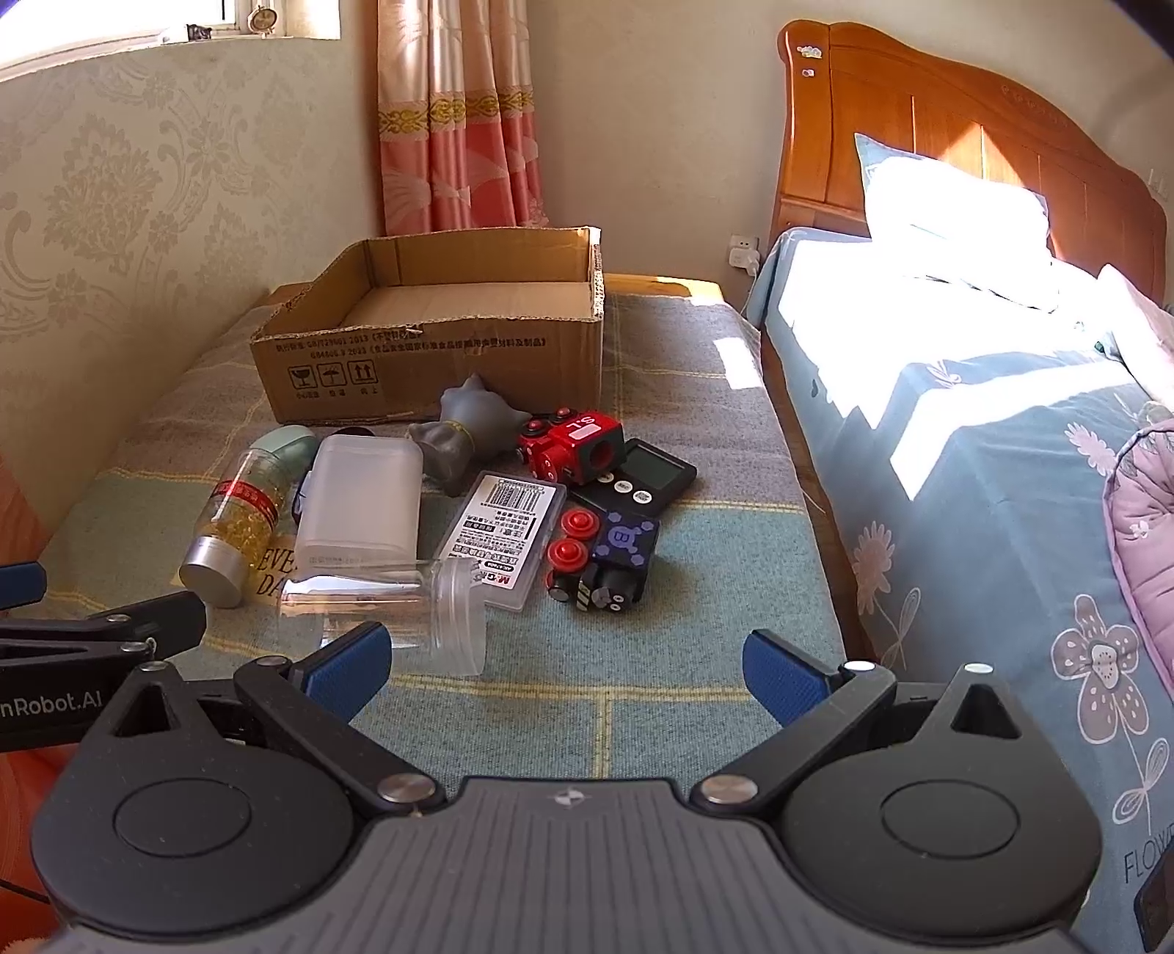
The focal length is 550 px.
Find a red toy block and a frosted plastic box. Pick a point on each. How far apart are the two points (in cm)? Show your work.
Red toy block: pixel (577, 444), depth ≈ 31.2 cm
Frosted plastic box: pixel (364, 500), depth ≈ 27.1 cm
Difference in the image plane ≈ 11.5 cm
Depth difference = 31.2 - 27.1 = 4.1 cm
Straight-line distance = sqrt(difference in the image plane^2 + depth difference^2) = sqrt(11.5^2 + 4.1^2) = 12.2 cm
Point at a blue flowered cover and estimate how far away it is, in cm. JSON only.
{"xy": [990, 456], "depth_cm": 54.3}
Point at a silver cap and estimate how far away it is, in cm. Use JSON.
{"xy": [216, 572], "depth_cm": 24.6}
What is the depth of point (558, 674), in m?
0.249
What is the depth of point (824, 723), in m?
0.069
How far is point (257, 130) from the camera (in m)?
0.492
